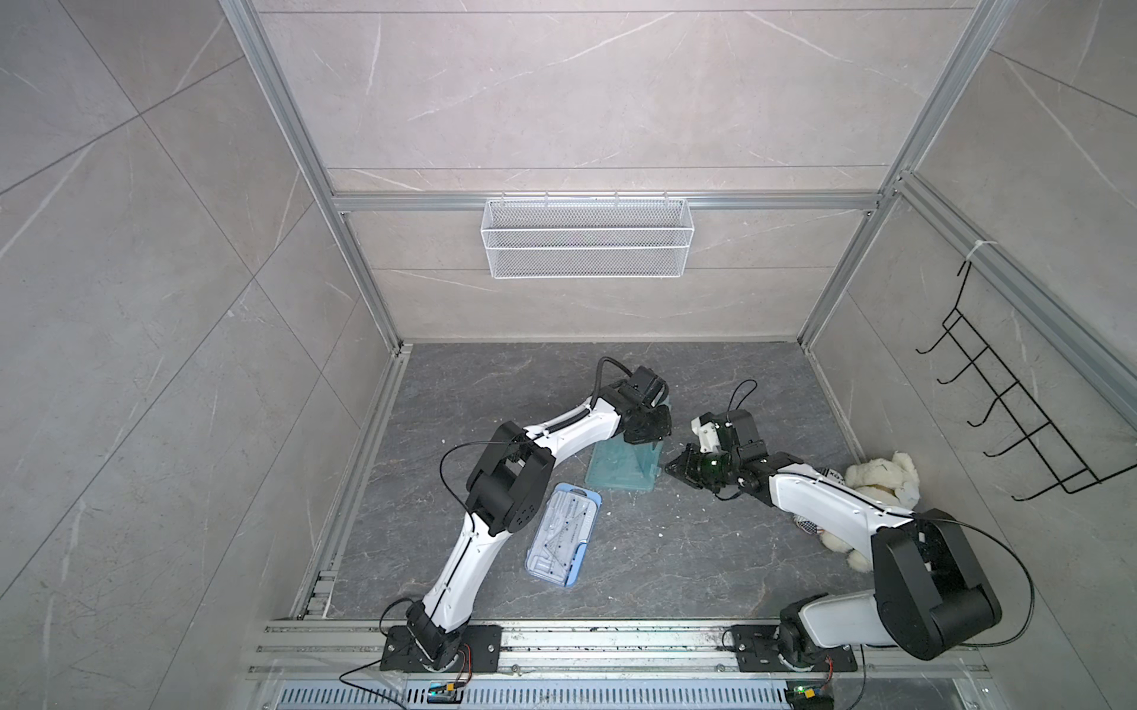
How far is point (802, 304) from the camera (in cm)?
119.0
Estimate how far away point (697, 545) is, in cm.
86.8
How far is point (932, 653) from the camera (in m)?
0.418
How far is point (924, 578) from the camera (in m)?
0.433
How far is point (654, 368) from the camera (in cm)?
117.0
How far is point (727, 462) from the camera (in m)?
0.747
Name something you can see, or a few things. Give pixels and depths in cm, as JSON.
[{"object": "blue transparent geometry set case", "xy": [556, 551], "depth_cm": 84.3}, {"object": "white wire mesh basket", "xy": [615, 245], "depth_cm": 90.1}]
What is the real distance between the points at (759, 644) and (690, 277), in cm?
80.9
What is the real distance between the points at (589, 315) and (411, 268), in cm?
47.9
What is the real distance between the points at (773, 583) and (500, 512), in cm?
57.9
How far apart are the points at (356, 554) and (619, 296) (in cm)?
84.7
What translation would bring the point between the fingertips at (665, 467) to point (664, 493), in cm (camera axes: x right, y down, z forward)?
0.8, 6.5, 4.7
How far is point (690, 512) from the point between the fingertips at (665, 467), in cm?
11.7
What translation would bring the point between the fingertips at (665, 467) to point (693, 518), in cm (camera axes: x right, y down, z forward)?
6.2, 10.8, 1.2
